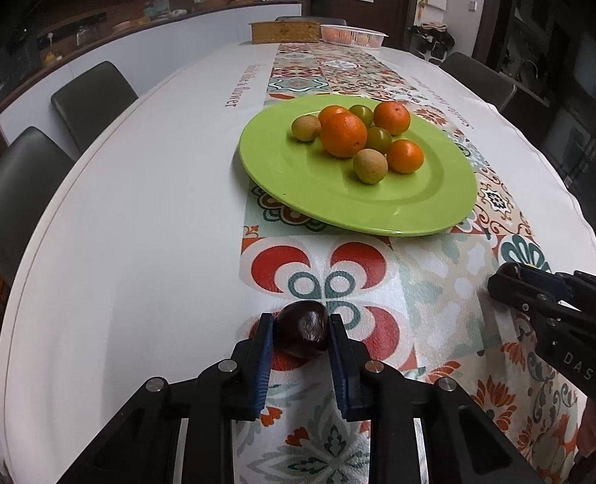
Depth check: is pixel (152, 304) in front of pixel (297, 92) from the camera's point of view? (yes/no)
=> yes
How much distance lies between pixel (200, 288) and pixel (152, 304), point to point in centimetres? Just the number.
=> 4
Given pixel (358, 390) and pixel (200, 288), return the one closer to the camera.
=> pixel (358, 390)
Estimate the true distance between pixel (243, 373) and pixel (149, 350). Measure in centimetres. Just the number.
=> 8
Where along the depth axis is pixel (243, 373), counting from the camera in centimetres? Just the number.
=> 8
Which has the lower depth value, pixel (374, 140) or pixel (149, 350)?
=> pixel (149, 350)
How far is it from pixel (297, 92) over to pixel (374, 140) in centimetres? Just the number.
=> 20
